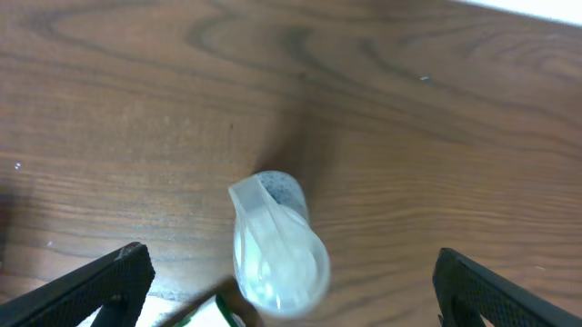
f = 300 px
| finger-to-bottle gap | 1.6 cm |
